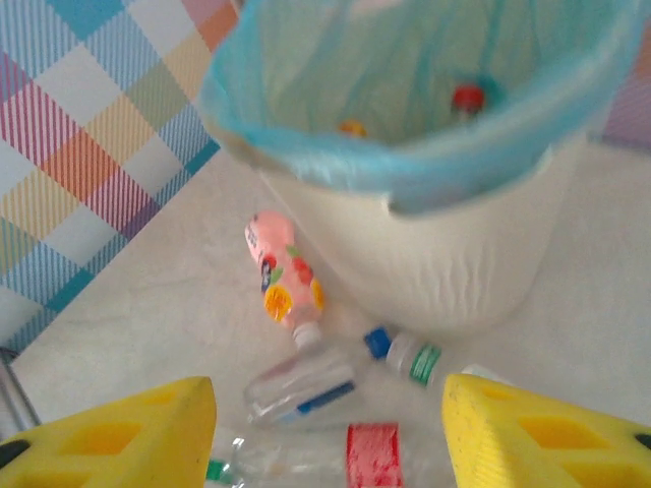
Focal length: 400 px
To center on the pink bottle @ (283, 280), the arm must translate left.
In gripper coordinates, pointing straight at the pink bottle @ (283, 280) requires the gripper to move down.
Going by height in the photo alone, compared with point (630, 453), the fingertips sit higher.
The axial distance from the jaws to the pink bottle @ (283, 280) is 325 mm.
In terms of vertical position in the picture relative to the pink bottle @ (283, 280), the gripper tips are further down.
